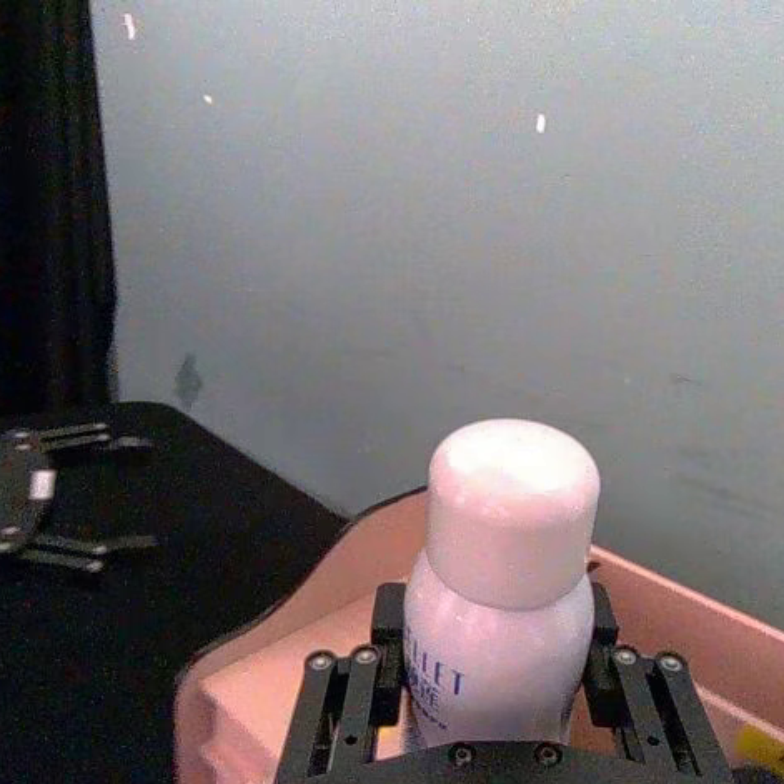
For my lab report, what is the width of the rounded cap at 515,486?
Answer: Somewhere near 3.1 centimetres.
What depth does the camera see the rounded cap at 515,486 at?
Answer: Close to 11.6 centimetres.
